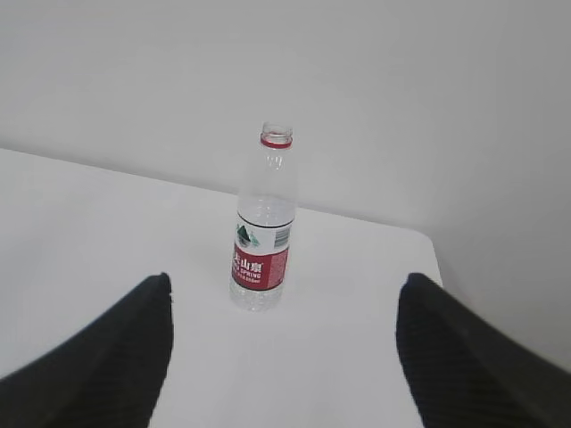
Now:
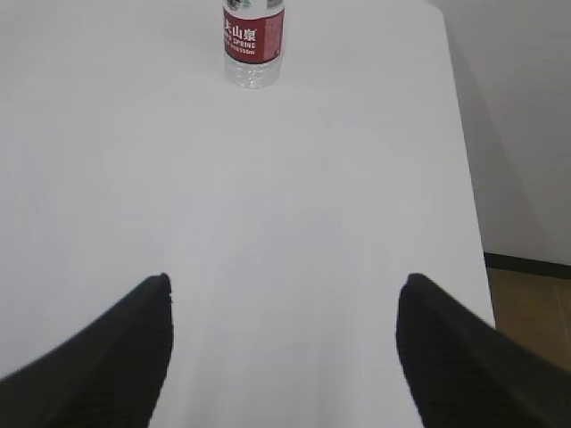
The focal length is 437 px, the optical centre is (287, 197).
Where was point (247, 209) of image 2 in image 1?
out of view
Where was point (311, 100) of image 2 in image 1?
[311, 325]
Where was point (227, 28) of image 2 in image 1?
[236, 259]
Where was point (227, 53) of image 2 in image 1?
[233, 278]
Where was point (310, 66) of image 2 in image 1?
[310, 289]
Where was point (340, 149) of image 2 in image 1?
[340, 383]
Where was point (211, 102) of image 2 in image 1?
[214, 325]
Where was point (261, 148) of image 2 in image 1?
[260, 380]
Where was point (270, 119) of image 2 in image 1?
[271, 347]
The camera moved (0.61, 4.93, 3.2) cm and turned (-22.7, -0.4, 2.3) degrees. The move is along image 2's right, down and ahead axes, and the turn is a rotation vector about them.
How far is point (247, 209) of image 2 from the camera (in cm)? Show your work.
Same point in image 1: out of view, so can't triangulate
Depth ≈ 38.9 cm
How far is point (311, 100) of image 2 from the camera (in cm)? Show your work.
Same point in image 1: (311, 325)
Lens distortion: small
Corrected for the turn = (311, 325) rotated by (22.7, 0.4, -2.3) degrees = (315, 147)
Disparity in y = 147 - 100 = 47 px
Pixels from centre = 147 - 197 = -50 px
Depth = (focal length · move down - pixels from centre · move ahead) / disparity = (437 · 4.93 - (-50) · 3.2) / 47 = (2154.41 - (-160)) / 47 = 2314.41 / 47 = 49.2 cm
